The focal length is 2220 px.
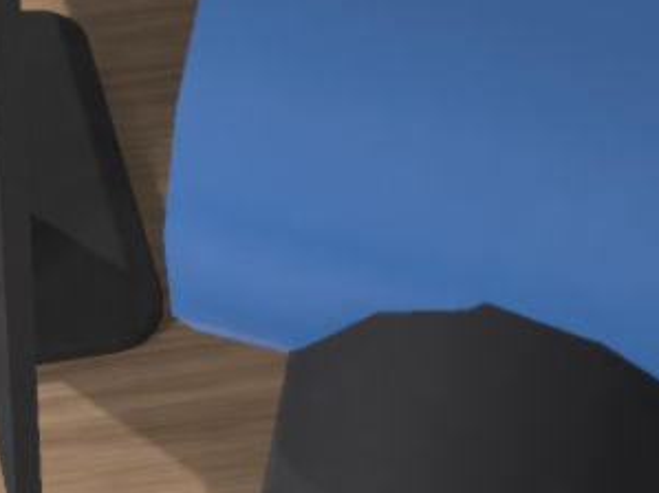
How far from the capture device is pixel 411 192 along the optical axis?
0.795 ft

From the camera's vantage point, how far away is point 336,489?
25.5 centimetres

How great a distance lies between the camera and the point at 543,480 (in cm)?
24.7

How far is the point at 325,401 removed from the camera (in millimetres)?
260

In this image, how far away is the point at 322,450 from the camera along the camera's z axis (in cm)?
25.9

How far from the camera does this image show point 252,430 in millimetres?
879
